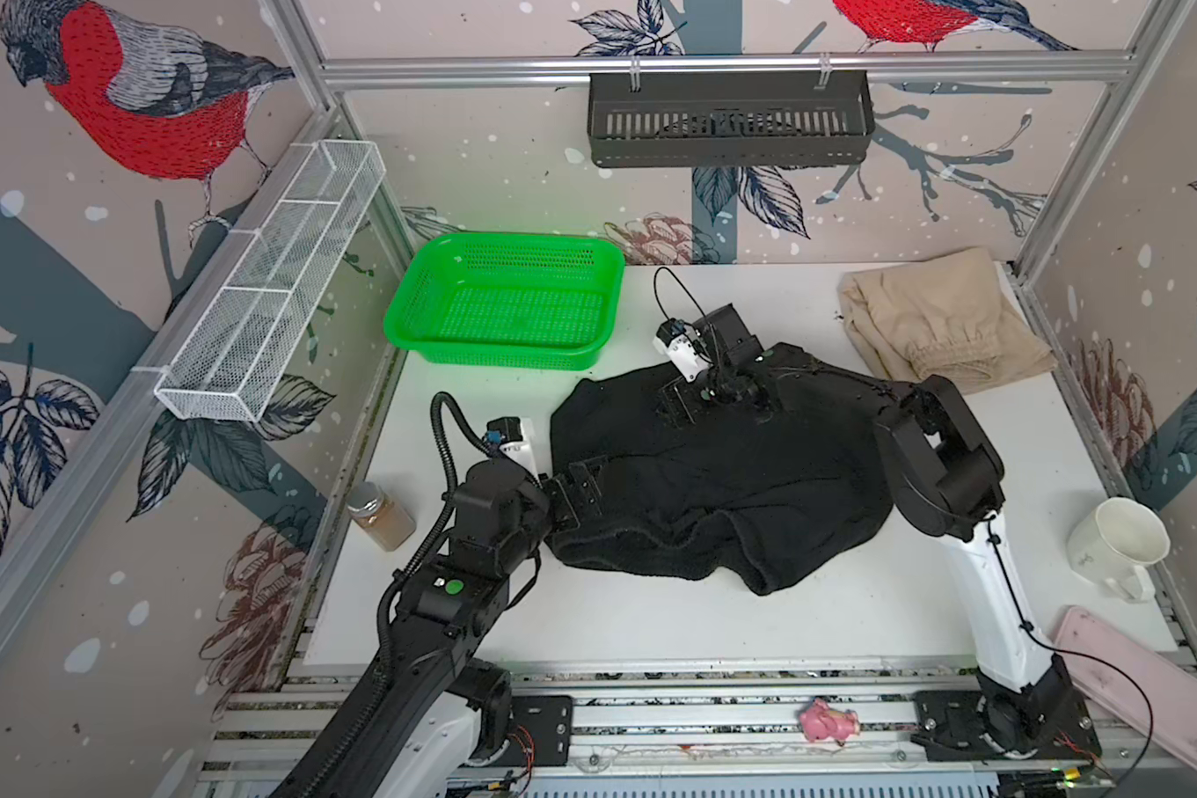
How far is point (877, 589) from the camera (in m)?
0.852
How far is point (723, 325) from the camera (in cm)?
82.8
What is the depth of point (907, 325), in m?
1.103
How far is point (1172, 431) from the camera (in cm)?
88.4
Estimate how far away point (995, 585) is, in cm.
61.2
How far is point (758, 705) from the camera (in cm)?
77.8
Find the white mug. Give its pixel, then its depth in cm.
(1111, 545), 78.0 cm
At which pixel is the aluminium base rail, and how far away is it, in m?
(813, 743), 0.738 m
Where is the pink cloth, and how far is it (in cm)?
(1188, 727), 71.3 cm
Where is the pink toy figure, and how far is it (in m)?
(820, 722), 0.724 m
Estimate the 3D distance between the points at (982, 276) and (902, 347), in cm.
21.8
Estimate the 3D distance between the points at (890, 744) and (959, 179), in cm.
87.6
